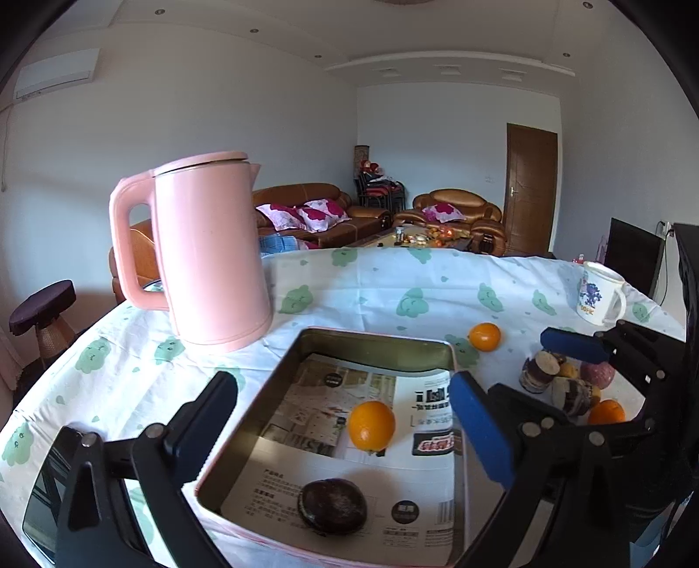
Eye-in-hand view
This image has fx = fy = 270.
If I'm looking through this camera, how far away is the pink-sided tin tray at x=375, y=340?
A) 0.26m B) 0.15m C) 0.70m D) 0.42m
A
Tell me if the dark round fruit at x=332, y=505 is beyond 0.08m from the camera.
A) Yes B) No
A
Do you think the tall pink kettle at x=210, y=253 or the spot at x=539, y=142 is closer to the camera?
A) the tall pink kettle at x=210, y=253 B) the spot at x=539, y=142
A
